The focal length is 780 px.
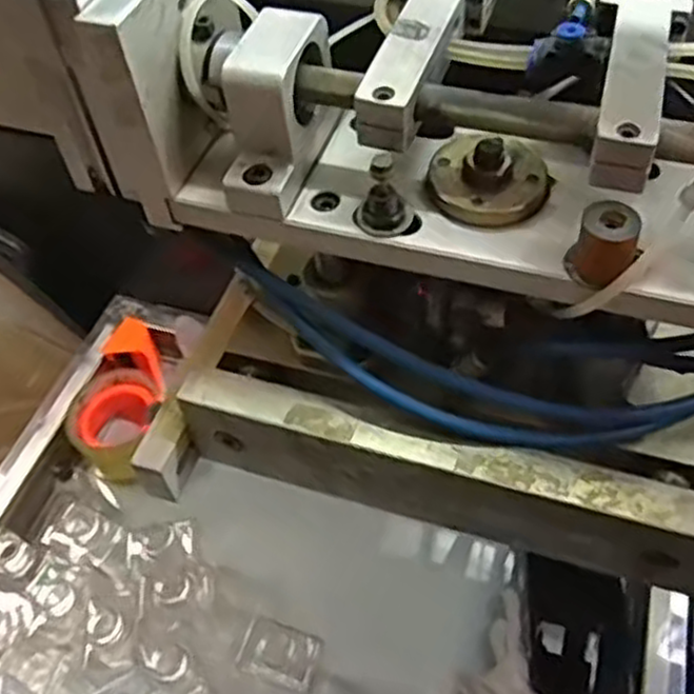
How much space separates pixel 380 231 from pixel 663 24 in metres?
0.170

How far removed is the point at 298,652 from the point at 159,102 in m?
0.415

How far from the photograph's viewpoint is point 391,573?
28.67 inches

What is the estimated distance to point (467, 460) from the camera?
1.352ft

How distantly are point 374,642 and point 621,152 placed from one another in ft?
1.677

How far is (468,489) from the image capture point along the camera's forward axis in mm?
415

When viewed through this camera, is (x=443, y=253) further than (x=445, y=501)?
No

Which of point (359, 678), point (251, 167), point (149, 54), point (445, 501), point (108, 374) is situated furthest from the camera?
point (108, 374)

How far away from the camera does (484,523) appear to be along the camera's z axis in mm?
444

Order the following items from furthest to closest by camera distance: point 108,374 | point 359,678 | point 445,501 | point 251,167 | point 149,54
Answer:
point 108,374 → point 359,678 → point 445,501 → point 251,167 → point 149,54

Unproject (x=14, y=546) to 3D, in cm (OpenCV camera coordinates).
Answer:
(-25.7, 15.0, 65.5)

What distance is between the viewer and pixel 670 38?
1.178 ft

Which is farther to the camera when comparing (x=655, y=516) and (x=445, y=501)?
(x=445, y=501)

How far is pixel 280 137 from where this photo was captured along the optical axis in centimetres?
36.1

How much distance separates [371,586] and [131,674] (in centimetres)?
21.3

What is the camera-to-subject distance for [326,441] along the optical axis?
0.423 m

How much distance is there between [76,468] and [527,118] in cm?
57.0

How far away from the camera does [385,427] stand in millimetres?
426

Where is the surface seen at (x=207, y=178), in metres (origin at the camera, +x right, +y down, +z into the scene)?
(-0.072, -0.089, 0.406)

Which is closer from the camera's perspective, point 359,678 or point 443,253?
point 443,253

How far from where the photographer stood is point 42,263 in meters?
0.861

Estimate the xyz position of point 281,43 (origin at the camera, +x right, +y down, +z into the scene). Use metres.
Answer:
(-0.030, -0.141, 0.351)

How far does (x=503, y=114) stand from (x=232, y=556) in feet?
1.697
